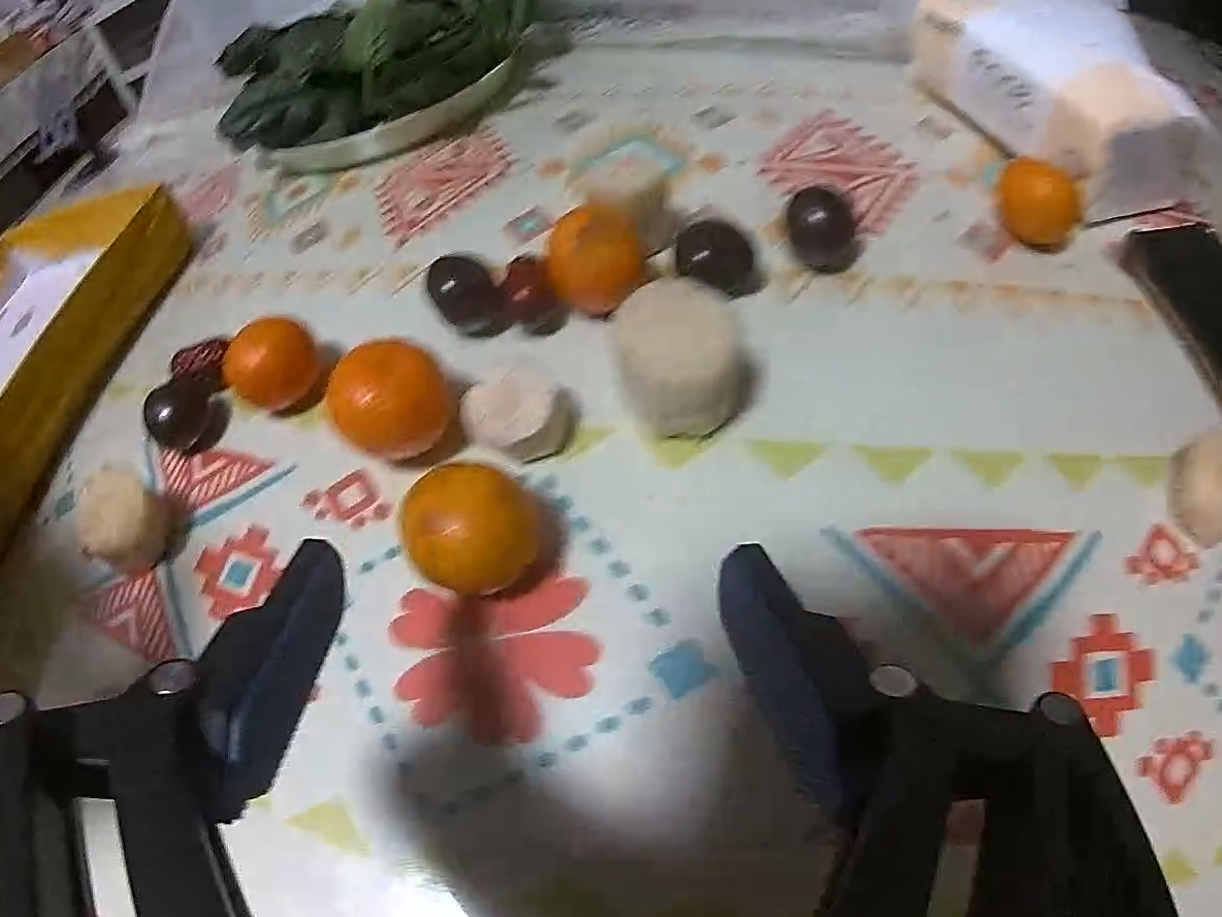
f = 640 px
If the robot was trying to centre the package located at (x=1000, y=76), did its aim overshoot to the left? yes
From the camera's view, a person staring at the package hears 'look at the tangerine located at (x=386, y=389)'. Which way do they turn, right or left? left
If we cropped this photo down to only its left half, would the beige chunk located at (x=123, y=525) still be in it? yes
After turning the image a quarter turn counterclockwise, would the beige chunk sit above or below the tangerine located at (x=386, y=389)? below
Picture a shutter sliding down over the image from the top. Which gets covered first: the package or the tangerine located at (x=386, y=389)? the package
